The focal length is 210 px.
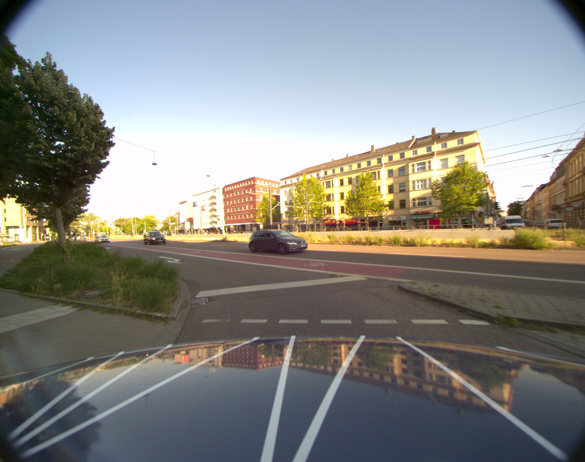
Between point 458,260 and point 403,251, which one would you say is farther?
point 403,251

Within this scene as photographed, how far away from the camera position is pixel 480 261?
7.92 m

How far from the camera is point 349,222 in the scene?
166 feet

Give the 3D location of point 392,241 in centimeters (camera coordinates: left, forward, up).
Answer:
(-636, 1322, -56)

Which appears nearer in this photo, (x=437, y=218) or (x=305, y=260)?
(x=305, y=260)

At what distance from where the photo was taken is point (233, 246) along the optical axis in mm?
19528

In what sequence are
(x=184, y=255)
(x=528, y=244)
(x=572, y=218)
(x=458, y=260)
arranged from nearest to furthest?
(x=458, y=260)
(x=528, y=244)
(x=184, y=255)
(x=572, y=218)

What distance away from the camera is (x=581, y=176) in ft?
109

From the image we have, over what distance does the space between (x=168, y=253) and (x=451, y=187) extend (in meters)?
37.5

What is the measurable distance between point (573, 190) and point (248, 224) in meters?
78.9

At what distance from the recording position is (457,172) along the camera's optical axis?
3113cm

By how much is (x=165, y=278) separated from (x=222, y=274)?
7.58 feet

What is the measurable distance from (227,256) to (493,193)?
10417 centimetres

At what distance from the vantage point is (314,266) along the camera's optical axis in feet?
27.9

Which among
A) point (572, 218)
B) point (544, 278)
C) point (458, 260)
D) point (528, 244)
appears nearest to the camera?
point (544, 278)

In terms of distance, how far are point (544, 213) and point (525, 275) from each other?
266 ft

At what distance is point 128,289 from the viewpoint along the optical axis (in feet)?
18.5

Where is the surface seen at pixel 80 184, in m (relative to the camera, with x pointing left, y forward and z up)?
(7.49, 7.20, 1.71)

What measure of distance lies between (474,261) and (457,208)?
109 ft

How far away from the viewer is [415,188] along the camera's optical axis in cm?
4046

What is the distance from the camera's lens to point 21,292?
210 inches

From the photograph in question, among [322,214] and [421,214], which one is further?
[322,214]

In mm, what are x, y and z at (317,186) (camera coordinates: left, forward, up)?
(-5585, 47907, 10829)
